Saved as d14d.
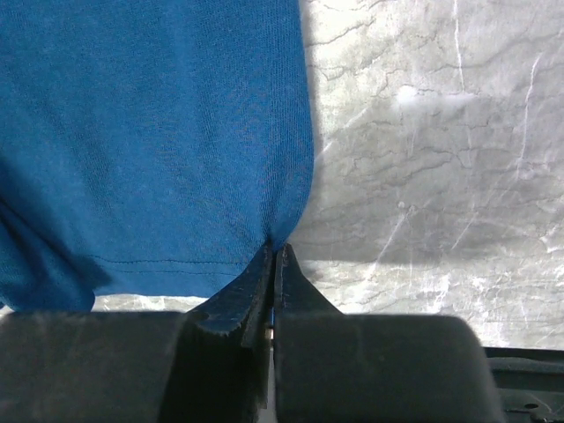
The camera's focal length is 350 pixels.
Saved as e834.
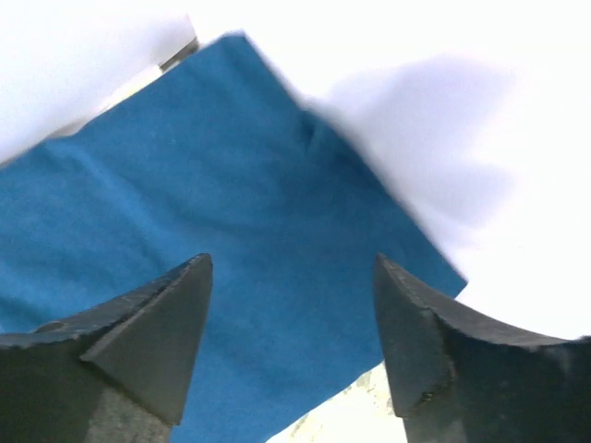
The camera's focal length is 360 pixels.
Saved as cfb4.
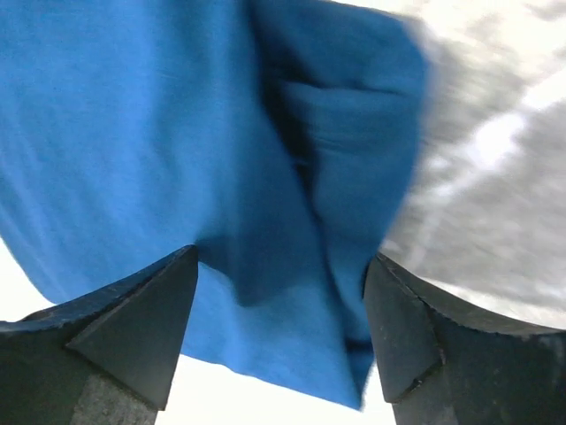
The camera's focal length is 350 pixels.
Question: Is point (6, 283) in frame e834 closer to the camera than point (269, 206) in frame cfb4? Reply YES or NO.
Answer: NO

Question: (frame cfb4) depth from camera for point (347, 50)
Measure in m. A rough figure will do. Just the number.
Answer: 0.10

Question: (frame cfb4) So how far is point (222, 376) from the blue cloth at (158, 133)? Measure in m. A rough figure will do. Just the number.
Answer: 0.22

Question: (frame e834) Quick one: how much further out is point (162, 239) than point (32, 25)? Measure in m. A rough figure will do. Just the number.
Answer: 0.07

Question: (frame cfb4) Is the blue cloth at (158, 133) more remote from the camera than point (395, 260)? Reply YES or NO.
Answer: NO

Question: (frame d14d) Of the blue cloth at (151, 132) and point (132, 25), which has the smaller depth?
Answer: point (132, 25)

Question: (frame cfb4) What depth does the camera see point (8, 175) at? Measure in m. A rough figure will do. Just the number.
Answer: 0.18

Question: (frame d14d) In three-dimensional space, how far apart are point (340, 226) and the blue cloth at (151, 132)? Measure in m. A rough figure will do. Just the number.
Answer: 0.08

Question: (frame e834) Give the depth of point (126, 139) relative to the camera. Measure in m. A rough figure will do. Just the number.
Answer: 0.23

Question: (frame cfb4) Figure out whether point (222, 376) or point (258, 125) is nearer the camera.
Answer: point (258, 125)

